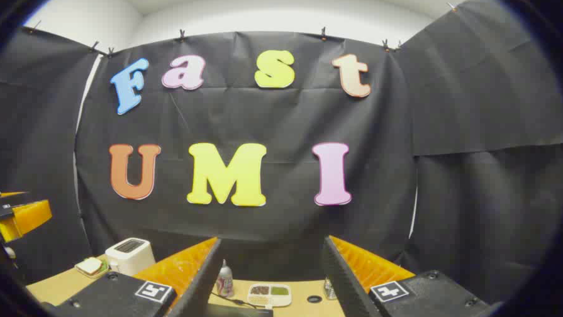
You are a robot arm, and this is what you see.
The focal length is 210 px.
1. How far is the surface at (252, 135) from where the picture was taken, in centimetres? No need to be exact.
It's roughly 88 centimetres from the lens.
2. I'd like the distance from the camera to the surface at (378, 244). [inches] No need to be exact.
Depth: 31 inches.
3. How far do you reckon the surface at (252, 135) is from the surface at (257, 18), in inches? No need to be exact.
About 39 inches.
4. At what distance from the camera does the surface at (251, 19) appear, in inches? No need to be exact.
It's 41 inches away.
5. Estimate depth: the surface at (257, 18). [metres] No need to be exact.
It's roughly 1.05 metres from the lens.
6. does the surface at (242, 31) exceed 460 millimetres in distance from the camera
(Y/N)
Y
